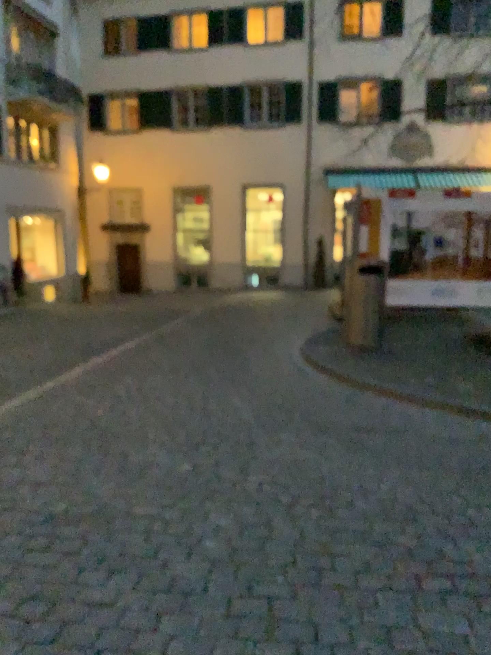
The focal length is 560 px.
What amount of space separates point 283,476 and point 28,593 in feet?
5.36

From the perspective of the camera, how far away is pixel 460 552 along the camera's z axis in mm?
2566

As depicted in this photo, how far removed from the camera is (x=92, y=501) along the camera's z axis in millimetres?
3076

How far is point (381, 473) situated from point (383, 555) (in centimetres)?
96

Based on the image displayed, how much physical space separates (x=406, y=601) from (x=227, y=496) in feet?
3.94

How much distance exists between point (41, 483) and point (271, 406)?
2.09 metres

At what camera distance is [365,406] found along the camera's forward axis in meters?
4.82

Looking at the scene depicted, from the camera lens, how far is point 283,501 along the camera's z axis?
3096 millimetres

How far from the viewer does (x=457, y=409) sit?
15.4ft

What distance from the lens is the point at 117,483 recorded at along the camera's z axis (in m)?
3.31

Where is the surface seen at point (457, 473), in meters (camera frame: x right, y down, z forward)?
(1.34, 0.96, 3.48)

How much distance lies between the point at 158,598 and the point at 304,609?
583mm

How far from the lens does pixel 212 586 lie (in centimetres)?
231

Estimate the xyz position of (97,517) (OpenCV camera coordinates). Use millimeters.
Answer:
(-769, 1026, 2900)

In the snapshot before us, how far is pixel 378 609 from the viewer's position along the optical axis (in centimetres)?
217

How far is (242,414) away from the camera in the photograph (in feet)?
15.2

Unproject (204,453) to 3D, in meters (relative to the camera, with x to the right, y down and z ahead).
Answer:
(-0.27, 0.91, 3.81)
